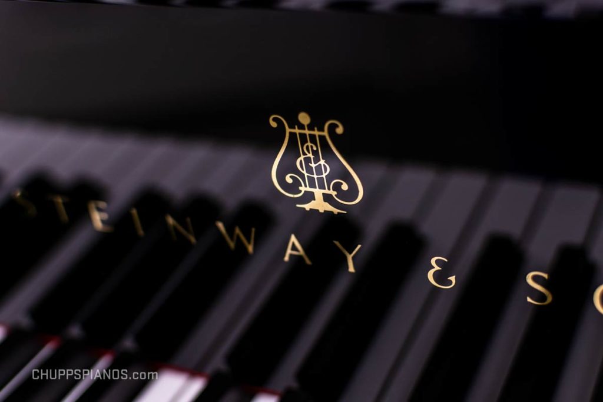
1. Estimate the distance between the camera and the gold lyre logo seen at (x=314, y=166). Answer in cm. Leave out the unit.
43.2
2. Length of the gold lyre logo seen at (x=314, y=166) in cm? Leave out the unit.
4.7
